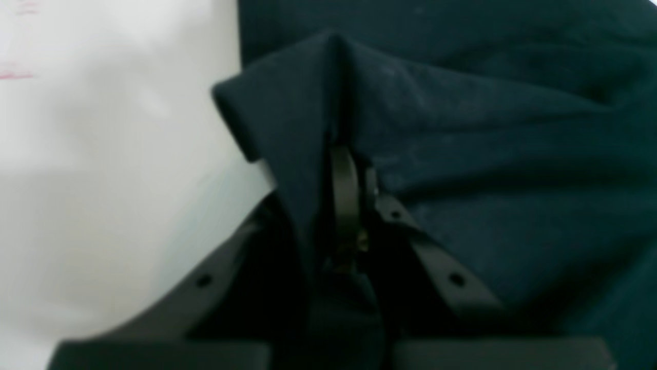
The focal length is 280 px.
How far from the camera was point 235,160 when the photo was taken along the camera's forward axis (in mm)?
143

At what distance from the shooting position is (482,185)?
0.14 metres

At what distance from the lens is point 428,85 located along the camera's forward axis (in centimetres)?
13.5

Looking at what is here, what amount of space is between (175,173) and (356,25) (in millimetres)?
119

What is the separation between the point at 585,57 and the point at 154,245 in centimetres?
24.5

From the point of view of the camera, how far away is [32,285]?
14.3 cm

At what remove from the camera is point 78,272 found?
0.14 m

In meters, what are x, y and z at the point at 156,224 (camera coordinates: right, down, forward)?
(-0.092, 0.019, 0.144)

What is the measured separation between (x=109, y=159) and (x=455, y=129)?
177mm

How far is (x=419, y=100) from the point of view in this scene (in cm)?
13.5

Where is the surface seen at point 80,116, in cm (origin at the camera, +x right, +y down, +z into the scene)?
(-12.8, -3.6, 13.9)

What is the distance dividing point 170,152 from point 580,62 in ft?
0.71

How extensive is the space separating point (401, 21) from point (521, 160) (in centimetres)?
9.6

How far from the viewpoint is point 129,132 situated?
0.14 metres

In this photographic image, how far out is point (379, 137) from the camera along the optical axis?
136mm

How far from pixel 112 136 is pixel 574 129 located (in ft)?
0.79

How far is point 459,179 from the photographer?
0.14 m

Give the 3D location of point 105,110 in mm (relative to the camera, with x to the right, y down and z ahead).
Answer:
(-115, -39, 139)
